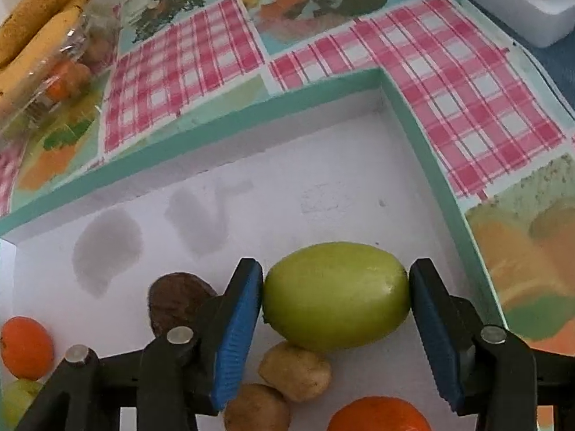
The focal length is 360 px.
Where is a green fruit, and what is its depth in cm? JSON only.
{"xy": [329, 297], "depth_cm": 10.5}
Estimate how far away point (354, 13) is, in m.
0.21
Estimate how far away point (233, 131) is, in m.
0.17
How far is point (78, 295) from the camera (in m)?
0.16
